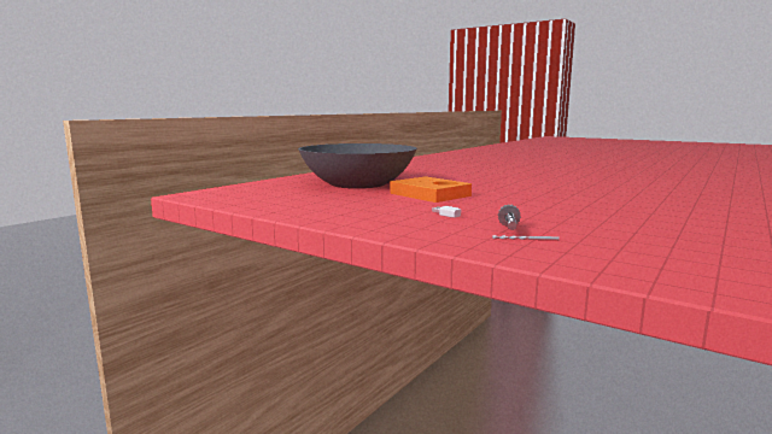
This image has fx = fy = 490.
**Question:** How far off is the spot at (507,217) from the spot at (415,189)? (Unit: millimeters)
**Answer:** 201 mm

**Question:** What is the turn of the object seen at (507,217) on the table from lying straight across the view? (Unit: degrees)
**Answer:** 80°

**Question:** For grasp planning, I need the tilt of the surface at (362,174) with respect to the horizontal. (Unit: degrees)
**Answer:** 50°

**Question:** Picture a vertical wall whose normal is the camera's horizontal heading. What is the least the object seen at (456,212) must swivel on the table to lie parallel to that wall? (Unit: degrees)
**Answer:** 44°

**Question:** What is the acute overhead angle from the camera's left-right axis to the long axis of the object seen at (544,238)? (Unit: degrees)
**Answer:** 4°

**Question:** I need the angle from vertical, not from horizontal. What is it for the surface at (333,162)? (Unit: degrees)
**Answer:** 27°

